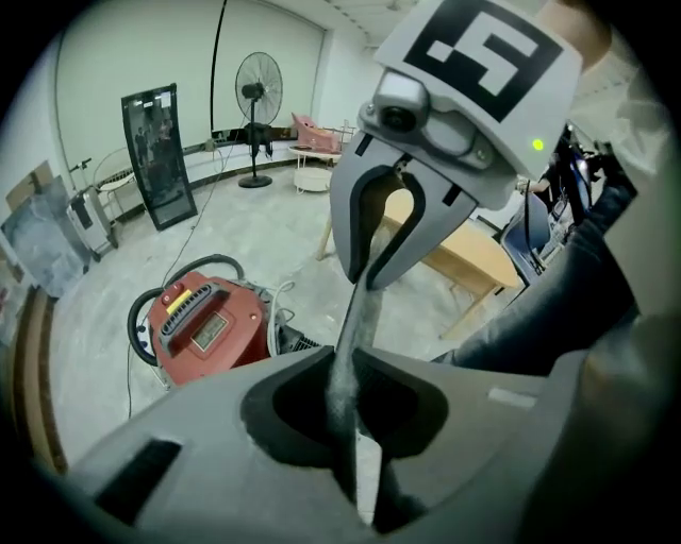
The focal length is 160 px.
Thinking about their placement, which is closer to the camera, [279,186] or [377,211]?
[377,211]

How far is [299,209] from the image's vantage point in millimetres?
1409

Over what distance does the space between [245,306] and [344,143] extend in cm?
371.8

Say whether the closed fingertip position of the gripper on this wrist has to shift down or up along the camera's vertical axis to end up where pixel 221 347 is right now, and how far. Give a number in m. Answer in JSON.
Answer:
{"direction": "down", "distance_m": 0.068}

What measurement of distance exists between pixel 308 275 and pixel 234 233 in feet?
2.205

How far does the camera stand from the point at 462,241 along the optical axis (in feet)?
1.843

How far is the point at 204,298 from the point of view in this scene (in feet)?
0.683

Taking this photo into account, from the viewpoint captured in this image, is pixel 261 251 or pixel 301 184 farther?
pixel 301 184

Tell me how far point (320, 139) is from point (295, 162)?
785mm

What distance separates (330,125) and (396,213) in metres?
3.101

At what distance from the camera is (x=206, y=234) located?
97.5cm

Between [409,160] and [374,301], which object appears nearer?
[409,160]

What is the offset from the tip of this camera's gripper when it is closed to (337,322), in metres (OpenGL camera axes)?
(-0.018, -0.214, -0.635)

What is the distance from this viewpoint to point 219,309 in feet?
0.770

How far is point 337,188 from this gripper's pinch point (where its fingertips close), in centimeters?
11.3

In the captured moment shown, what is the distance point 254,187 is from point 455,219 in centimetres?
207.7

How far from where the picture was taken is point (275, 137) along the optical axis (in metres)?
2.124

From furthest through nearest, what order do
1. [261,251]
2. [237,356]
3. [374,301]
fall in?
1. [261,251]
2. [237,356]
3. [374,301]

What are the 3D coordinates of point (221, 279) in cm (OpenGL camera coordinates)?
(-24.9, -2.7, -29.3)

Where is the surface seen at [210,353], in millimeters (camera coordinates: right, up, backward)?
(-193, -129, -183)

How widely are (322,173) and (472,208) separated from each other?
1.963 metres

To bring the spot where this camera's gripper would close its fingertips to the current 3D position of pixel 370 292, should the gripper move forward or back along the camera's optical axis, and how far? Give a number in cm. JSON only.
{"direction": "forward", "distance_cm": 2.1}

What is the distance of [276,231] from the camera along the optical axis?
1134 millimetres

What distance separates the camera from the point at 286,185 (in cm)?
178.3

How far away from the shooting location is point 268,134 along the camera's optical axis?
1853 millimetres

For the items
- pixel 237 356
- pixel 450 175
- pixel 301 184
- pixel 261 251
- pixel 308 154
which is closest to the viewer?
pixel 450 175

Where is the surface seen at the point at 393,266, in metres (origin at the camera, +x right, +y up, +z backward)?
(0.039, 0.001, -0.115)
